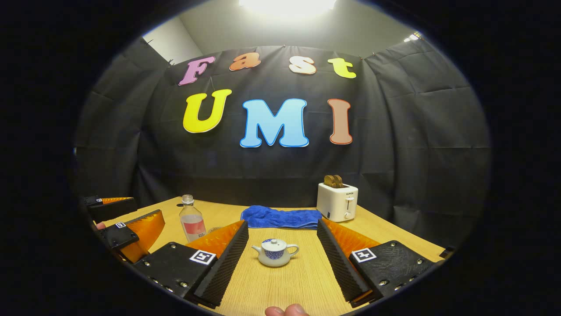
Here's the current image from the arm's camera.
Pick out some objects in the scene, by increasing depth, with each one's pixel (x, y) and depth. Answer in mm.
- clear plastic bottle: [191, 220], 242 mm
- blue and white teapot: [272, 252], 245 mm
- white toaster: [339, 204], 494 mm
- blue towel: [256, 216], 541 mm
- yellow letter U: [191, 123], 683 mm
- blue letter M: [289, 115], 717 mm
- brown letter I: [340, 135], 727 mm
- orange letter a: [250, 59], 742 mm

